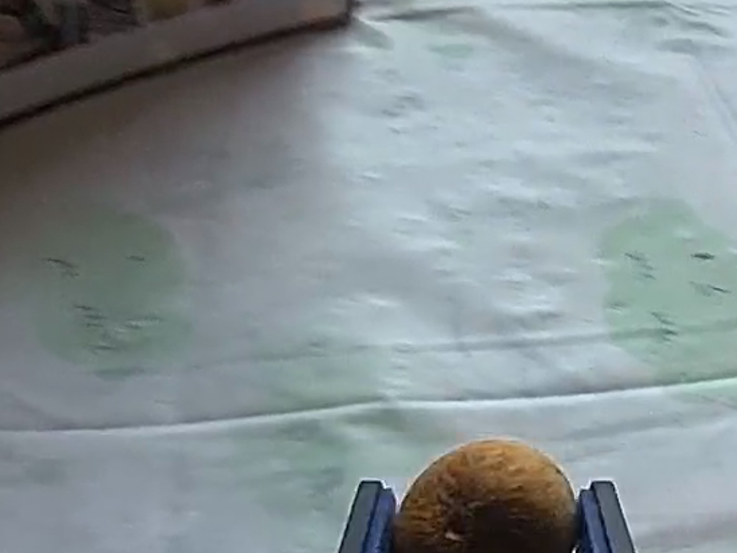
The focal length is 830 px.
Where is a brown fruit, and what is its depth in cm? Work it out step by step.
Position in the image: (484, 534)
Endpoints: (394, 528), (574, 528)
Size in pixels = 574 - 394 = 180 px
Actual size ≈ 2.5 cm
Depth = focal length × actual size / size in pixels = 830 × 2.5 / 180 = 11.5 cm
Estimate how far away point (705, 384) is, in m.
0.191
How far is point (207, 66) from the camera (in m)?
0.286
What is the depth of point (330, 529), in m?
0.163
